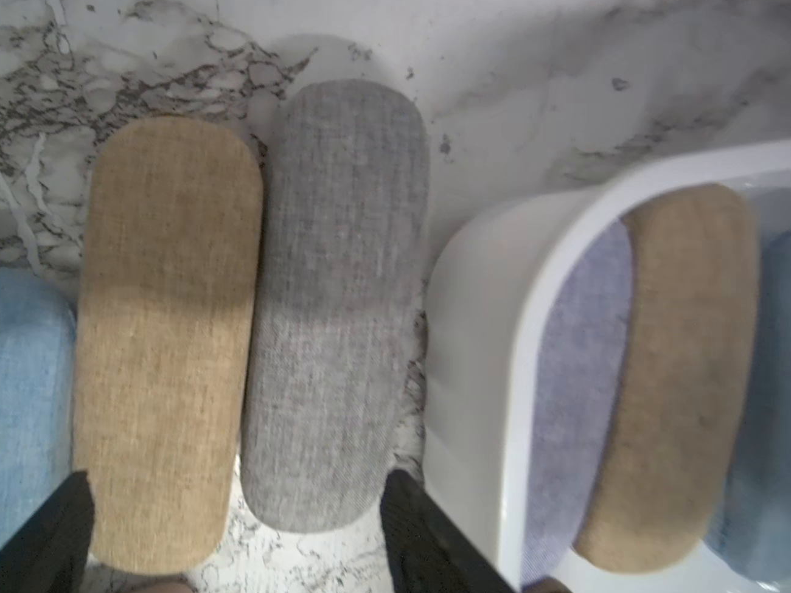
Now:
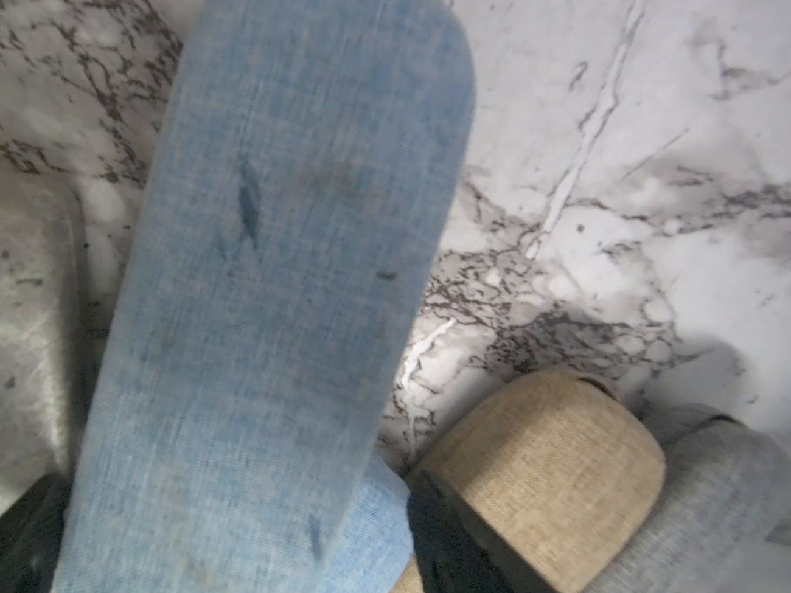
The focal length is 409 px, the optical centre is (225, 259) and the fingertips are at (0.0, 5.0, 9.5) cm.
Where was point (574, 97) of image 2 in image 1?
out of view
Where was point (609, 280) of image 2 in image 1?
[156, 36]
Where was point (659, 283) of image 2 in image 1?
[205, 17]
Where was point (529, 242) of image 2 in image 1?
[55, 40]
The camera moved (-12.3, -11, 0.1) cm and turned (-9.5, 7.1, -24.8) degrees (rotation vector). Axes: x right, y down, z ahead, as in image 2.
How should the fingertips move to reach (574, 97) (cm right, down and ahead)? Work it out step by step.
Same point in image 1: out of view, so can't triangulate
Depth ~ 10.4 cm
Right of the camera ~ 8.9 cm
Down from the camera ~ -3.9 cm
Offset = (right, down, depth) - fingertips = (8.9, -3.9, 10.4) - (0.0, 5.0, 9.5) = (8.9, -8.9, 0.9) cm
Between the fingers? no
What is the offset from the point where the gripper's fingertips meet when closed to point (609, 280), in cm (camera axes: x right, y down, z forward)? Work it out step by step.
Same point in image 1: (156, 36)
Lens distortion: small
Corrected for the turn = (156, 36) rotated by (9.5, -7.1, 24.8) degrees = (223, -86)
Parallax in x = 223 - 609 = -386 px
Pixels from centre = 223 - 225 = -2 px
Depth = (focal length * move right - pixels from centre * move ahead) / parallax = (409 * (-12.3) - (-2) * 0.1) / (-386) = (-5030.7 - (-0.2)) / (-386) = -5030.5 / (-386) = 13.0 cm
Right of the camera = (x - centre x) * depth / focal length = (609 - 225) * 13.0 / 409 = 12.2 cm
Down from the camera = (y - centre y) * depth / focal length = (280 - 259) * 13.0 / 409 = 0.7 cm
Offset = (right, down, depth) - fingertips = (12.2, 0.7, 13.0) - (0.0, 5.0, 9.5) = (12.2, -4.3, 3.5) cm
Between the fingers? no
